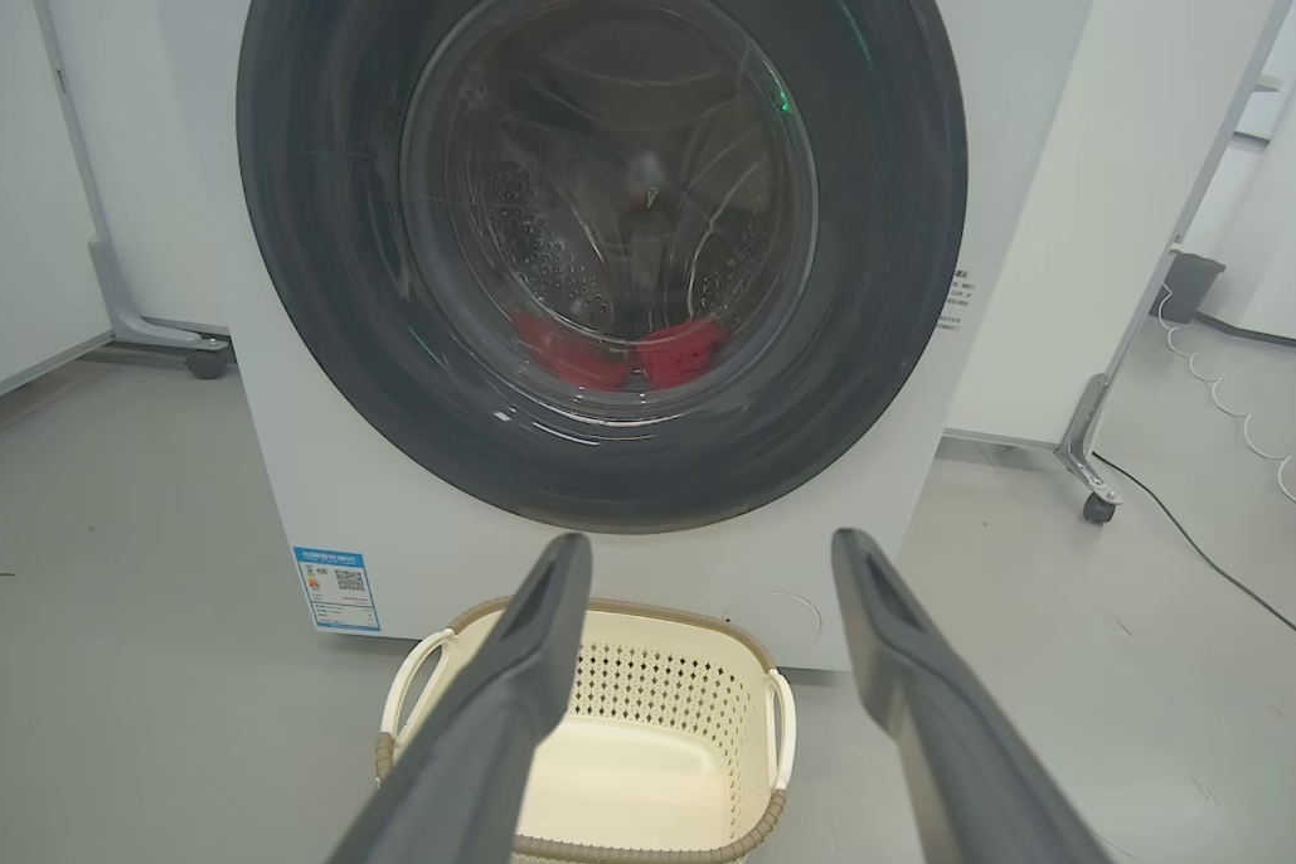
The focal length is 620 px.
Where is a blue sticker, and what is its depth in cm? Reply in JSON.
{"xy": [328, 568], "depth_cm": 55.2}
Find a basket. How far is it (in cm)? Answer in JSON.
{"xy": [653, 804], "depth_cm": 50.8}
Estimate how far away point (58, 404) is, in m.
0.86
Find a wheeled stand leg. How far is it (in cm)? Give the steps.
Position in the image: (1072, 451)
Edges: (1080, 399), (1093, 523)
Size in pixels = √((1093 - 1080)² + (523 - 399)²) = 125 px
Physical size ≈ 22.7 cm
Distance from the camera = focal length · physical size / size in pixels = 620 · 22.7 / 125 = 112.6 cm
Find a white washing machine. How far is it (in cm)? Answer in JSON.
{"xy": [607, 262], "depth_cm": 49.5}
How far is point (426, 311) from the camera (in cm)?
43.6
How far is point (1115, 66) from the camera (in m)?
0.84
